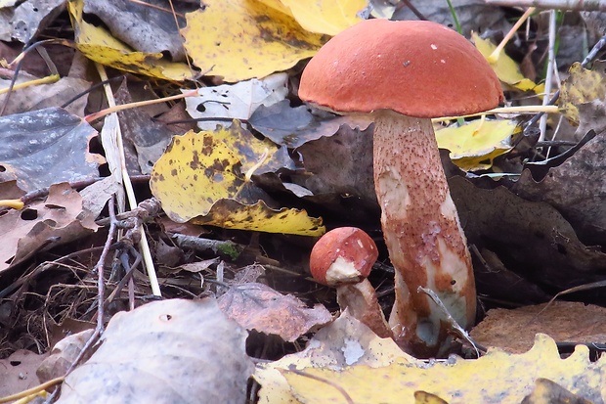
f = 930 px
Identify the one closer to the camera: the dry stick at x=130, y=187 or the brown mushroom cap at x=401, y=70. Tell me briefly.
Looks like the brown mushroom cap.

Identify the one closer to the camera: the mushroom at x=411, y=155 or point x=272, y=21. Tell me briefly.
Looks like the mushroom at x=411, y=155.

Identify the one closer to the camera: point x=371, y=64 or the yellow leaf at x=218, y=188. Tell me briefly.
Looks like point x=371, y=64.

Identify the one closer to the camera: point x=34, y=152 or point x=74, y=87. Tell me briefly.
Looks like point x=34, y=152.

In three-dimensional space, how far apart are the mushroom at x=411, y=155 and the yellow leaf at x=218, y=188? Answer in a sentence.
I get 9.8 cm.

